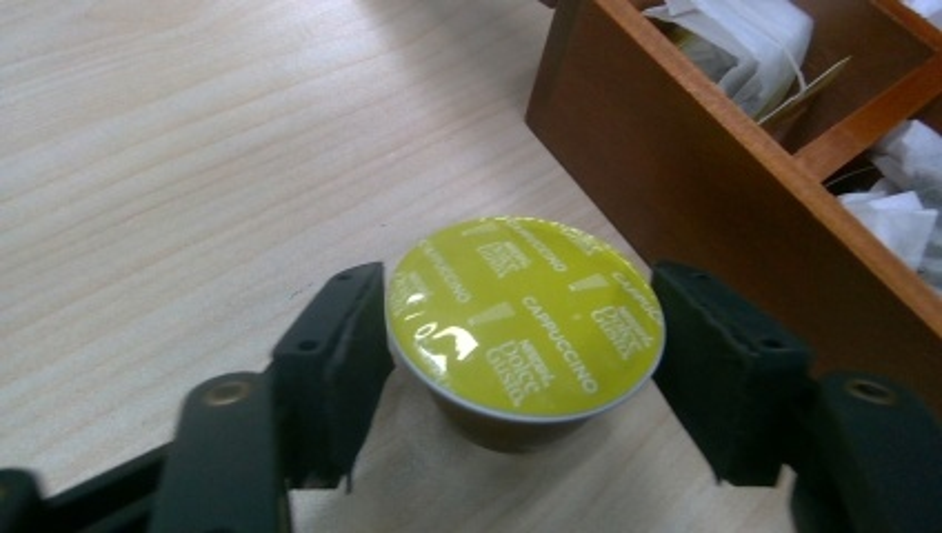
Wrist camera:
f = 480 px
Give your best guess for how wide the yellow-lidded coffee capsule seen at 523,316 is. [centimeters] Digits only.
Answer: 4.6
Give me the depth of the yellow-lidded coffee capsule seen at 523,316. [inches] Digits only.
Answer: 3.0
